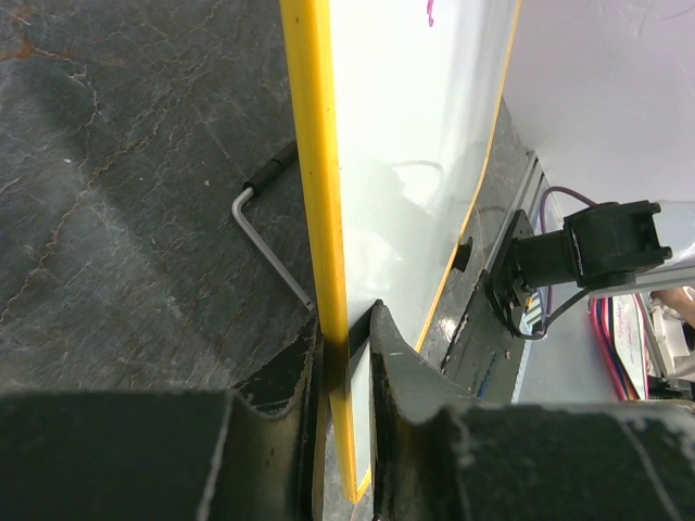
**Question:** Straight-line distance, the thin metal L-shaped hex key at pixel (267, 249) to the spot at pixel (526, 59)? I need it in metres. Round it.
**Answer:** 0.62 m

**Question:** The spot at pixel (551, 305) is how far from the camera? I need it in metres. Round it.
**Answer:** 0.59 m

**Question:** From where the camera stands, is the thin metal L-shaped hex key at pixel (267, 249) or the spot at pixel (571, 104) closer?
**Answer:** the thin metal L-shaped hex key at pixel (267, 249)

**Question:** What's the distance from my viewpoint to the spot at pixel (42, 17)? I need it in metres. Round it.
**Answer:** 0.18 m

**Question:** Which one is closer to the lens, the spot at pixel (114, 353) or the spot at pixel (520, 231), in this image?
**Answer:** the spot at pixel (114, 353)

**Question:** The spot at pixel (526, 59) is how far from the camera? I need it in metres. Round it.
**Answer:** 0.67 m

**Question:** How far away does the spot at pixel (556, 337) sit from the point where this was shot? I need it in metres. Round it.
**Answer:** 0.61 m

